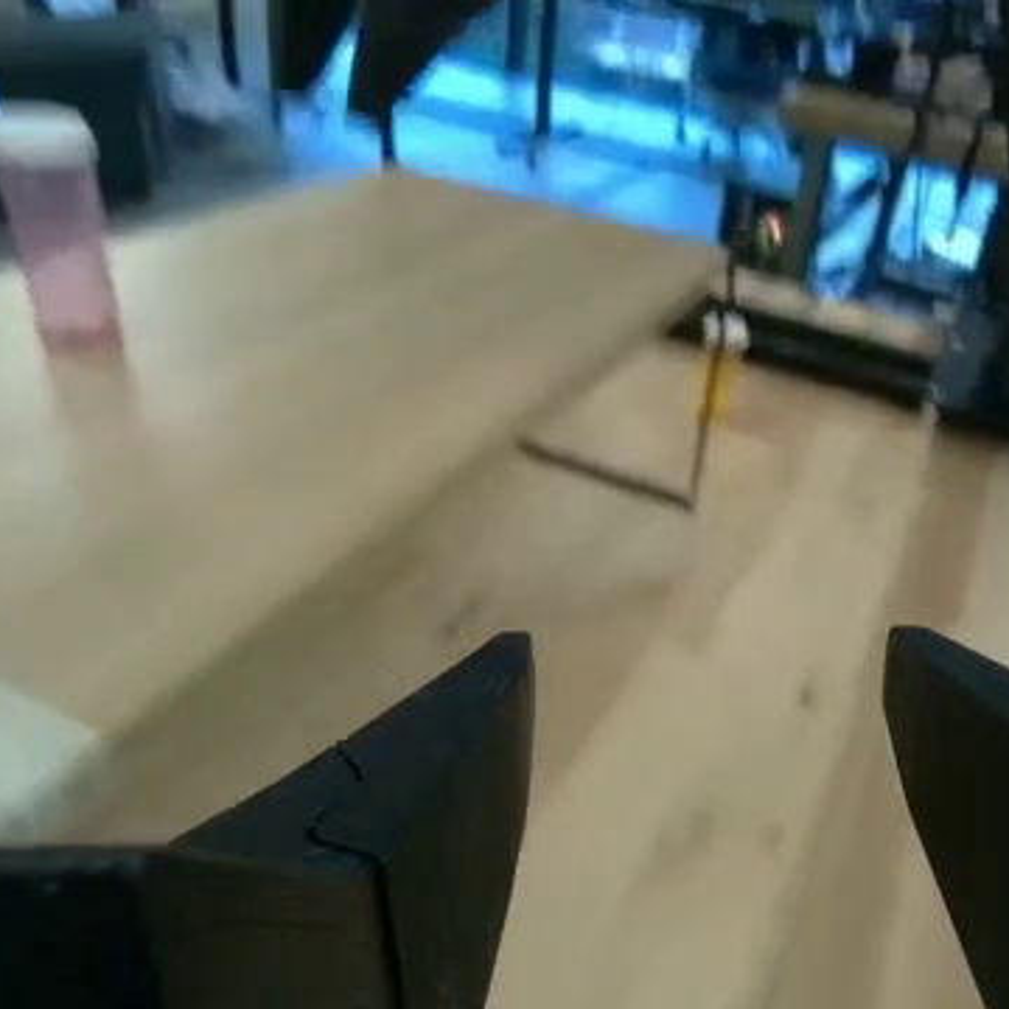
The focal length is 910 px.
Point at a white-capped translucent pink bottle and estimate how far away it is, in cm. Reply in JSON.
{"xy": [35, 135], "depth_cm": 24.7}
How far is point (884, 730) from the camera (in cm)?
39.0
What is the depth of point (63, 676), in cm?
16.8
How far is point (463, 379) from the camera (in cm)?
28.9
